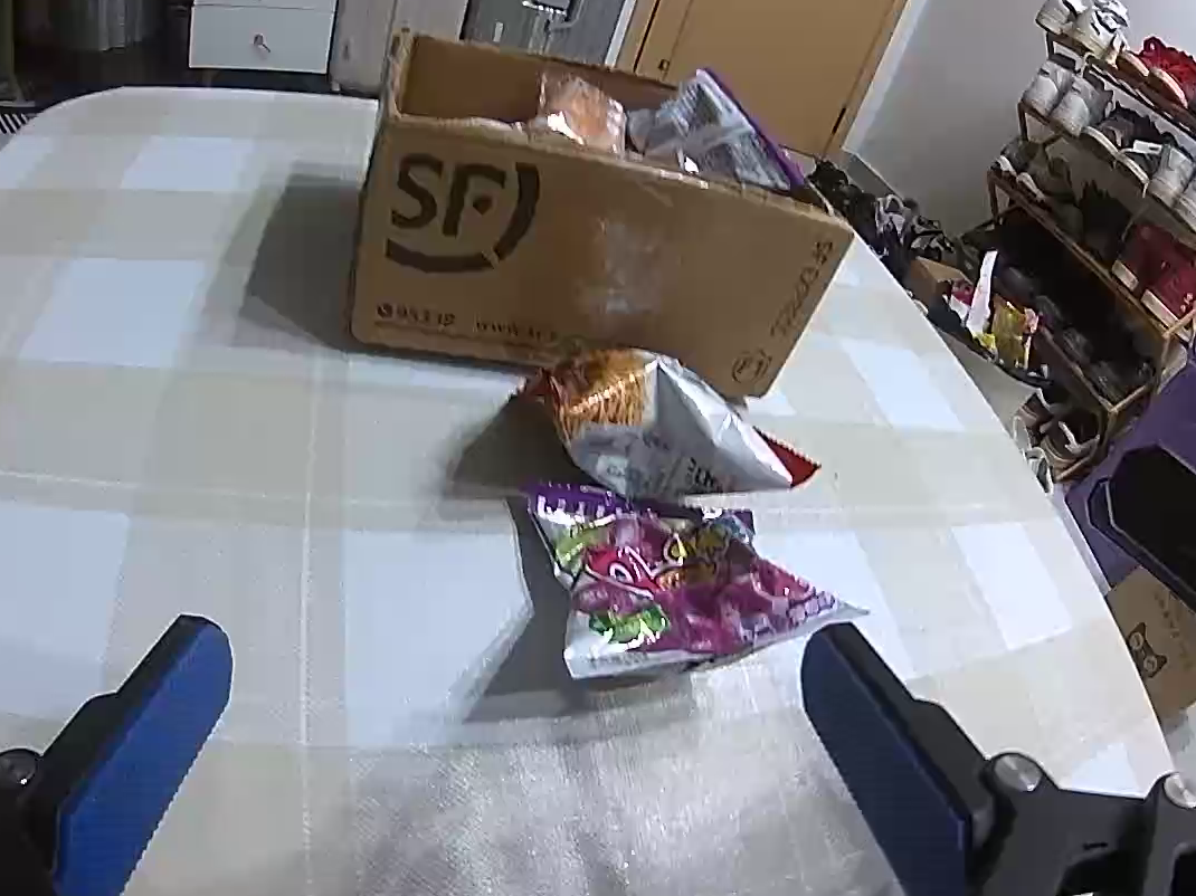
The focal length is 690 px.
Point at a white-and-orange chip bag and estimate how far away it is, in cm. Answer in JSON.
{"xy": [648, 423], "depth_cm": 24.8}
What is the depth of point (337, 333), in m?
0.307
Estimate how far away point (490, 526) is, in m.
0.254
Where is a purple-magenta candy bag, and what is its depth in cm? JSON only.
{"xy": [671, 597], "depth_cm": 21.0}
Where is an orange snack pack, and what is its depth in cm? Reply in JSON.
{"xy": [581, 111], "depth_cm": 32.4}
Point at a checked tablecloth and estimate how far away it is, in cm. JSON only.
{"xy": [89, 418], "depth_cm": 23.7}
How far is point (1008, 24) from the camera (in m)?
1.831
